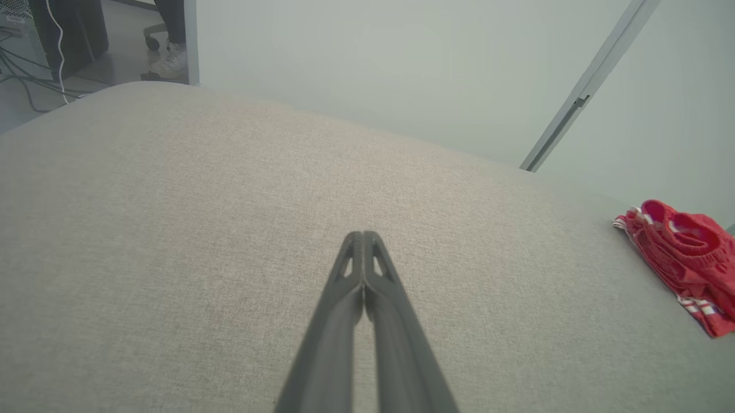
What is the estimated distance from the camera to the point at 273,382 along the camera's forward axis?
0.569ft

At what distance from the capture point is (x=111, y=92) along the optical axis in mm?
383

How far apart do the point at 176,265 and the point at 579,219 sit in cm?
52.1

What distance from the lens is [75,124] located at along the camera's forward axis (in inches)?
11.64

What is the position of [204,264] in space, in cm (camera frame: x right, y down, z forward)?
(-12.1, 3.3, 20.9)

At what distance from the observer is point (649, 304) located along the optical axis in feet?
1.050

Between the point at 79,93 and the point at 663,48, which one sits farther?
the point at 79,93

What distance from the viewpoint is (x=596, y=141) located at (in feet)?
2.797

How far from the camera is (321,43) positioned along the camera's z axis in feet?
2.250

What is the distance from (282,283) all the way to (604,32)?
944 mm

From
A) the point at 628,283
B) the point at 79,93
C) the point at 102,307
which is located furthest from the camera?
the point at 79,93

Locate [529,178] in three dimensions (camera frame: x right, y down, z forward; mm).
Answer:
(300, -78, 517)

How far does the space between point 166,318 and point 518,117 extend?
92.1 centimetres

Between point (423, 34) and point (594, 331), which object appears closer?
point (594, 331)

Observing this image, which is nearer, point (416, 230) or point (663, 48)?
point (416, 230)

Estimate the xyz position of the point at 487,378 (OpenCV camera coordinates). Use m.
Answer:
(0.092, 0.121, 0.212)

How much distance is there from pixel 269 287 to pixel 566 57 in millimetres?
898

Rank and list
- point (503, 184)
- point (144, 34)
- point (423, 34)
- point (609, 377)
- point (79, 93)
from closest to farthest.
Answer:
point (609, 377), point (503, 184), point (423, 34), point (79, 93), point (144, 34)

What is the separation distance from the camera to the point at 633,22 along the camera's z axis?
644 mm

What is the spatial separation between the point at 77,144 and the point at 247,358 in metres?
0.287

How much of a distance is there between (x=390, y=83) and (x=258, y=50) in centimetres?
34.5

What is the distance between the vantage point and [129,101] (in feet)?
1.186

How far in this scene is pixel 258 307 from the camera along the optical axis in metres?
0.199
